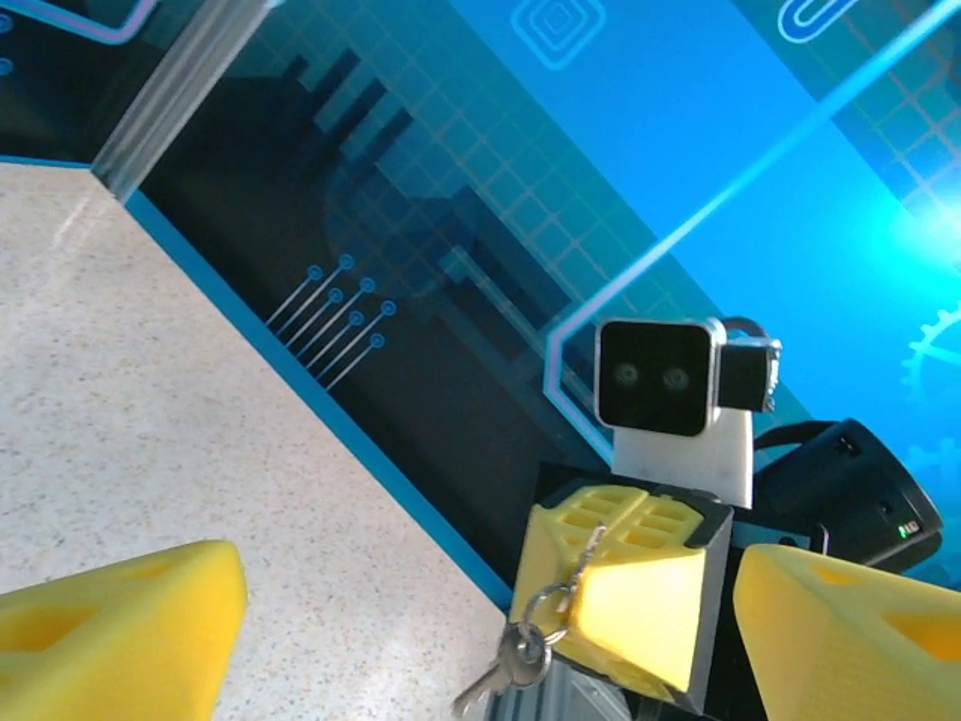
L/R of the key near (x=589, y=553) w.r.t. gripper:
right
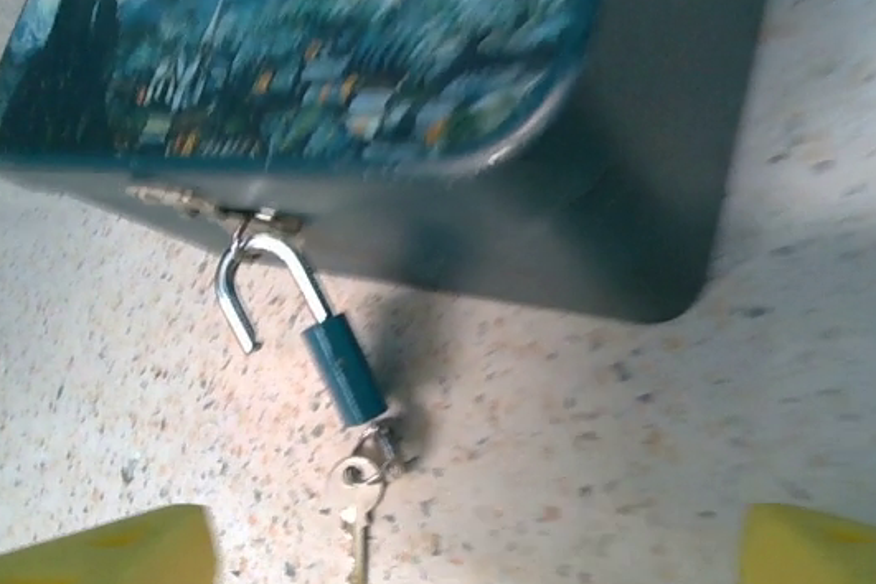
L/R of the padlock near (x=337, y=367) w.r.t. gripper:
left
